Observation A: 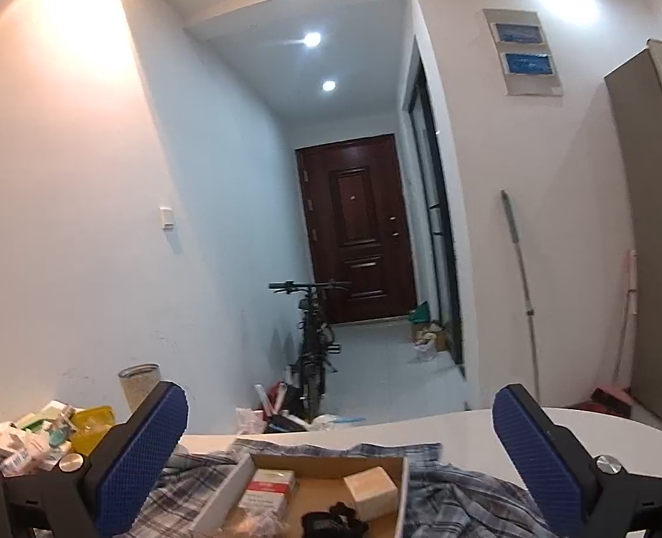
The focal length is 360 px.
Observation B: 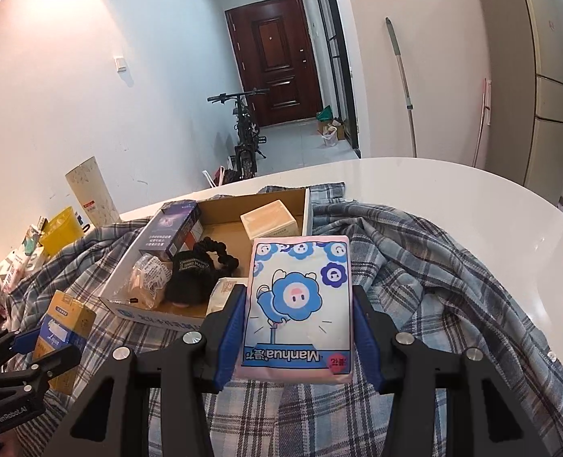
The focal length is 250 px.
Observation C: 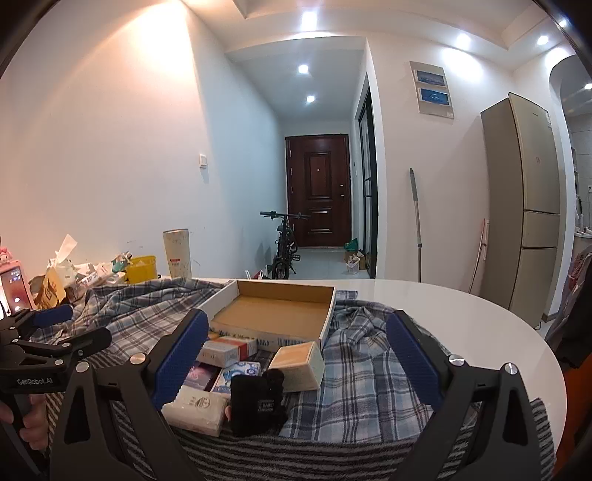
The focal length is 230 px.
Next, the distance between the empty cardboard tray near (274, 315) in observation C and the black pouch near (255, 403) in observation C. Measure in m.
0.26 metres

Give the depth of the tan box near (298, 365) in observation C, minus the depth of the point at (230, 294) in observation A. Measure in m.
-1.78 metres

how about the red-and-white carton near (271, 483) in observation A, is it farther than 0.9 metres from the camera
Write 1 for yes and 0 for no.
0

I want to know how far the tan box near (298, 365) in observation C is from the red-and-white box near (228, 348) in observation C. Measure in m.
0.10 metres

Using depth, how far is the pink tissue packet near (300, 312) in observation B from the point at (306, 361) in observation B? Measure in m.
0.02 metres

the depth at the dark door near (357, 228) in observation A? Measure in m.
4.28 metres

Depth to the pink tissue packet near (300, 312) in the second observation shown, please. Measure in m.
0.10 metres

